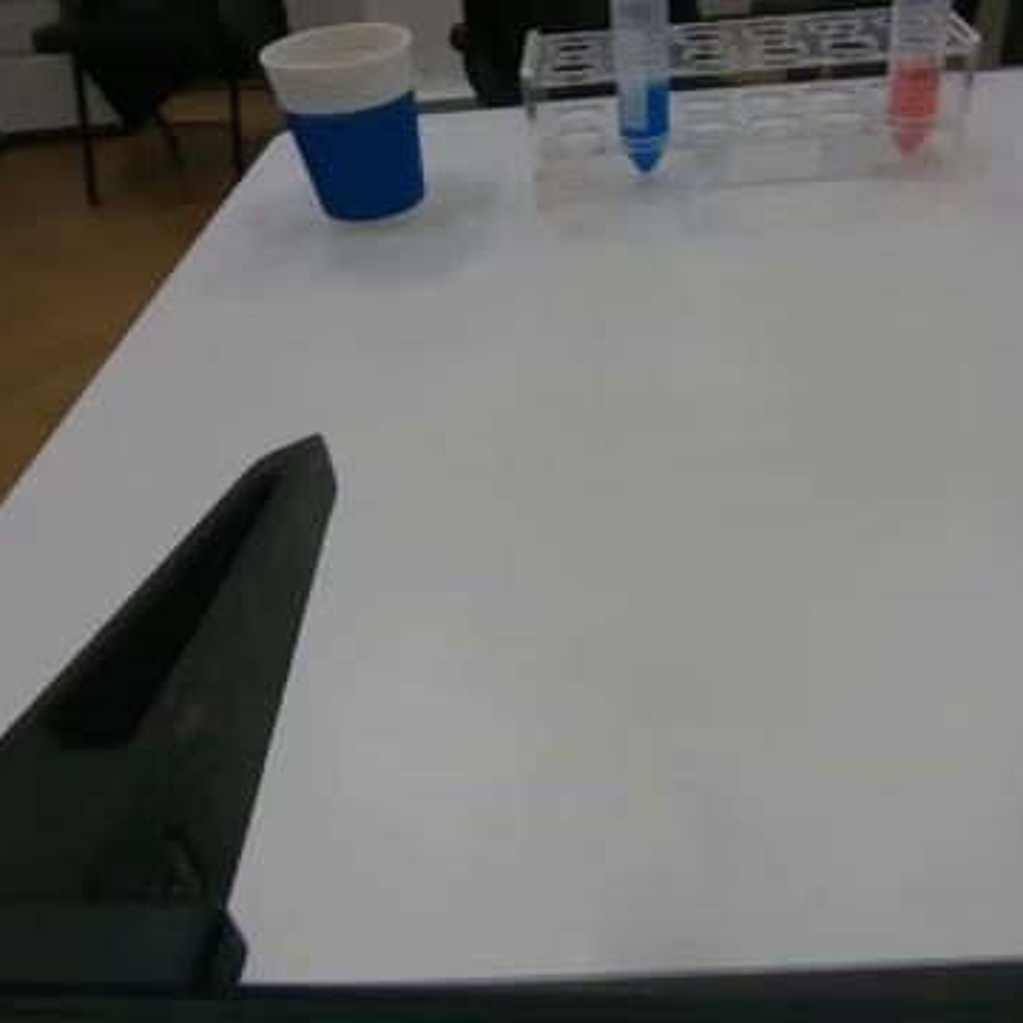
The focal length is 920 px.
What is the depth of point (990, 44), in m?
2.577
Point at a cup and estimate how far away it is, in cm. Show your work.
Pixel: (339, 69)
Endpoints: (291, 128), (416, 117)
Size in pixels = sqrt((416 - 291)^2 + (128 - 117)^2) = 125 px
Real size ≈ 6.4 cm
Distance from the camera = focal length * real size / size in pixels = 920 * 6.4 / 125 = 47.1 cm
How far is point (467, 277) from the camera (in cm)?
46.1
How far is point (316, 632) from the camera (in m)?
0.297
